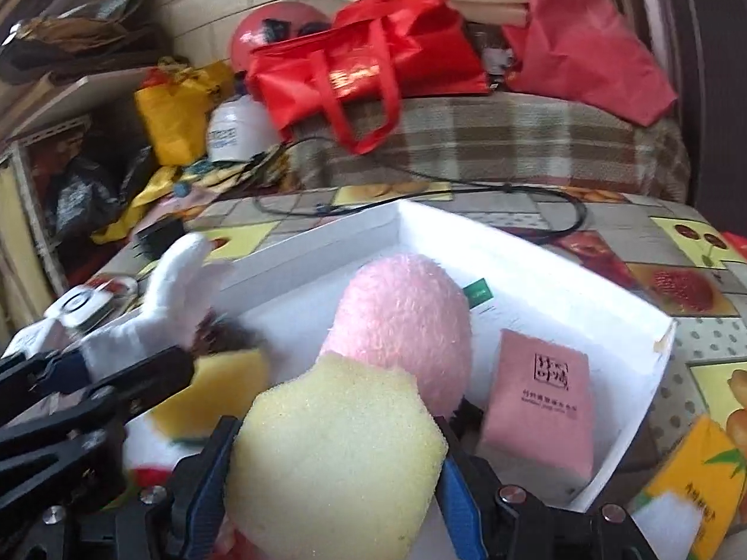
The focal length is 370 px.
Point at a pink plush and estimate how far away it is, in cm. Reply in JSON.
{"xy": [408, 330], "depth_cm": 12.6}
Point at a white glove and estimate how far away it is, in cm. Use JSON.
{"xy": [165, 299], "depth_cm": 14.5}
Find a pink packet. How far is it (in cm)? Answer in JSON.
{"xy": [538, 407], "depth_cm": 12.9}
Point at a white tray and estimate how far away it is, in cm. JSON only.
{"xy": [628, 431], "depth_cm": 10.1}
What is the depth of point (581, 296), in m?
0.180
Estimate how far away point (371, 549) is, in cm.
7.9
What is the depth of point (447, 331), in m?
0.130
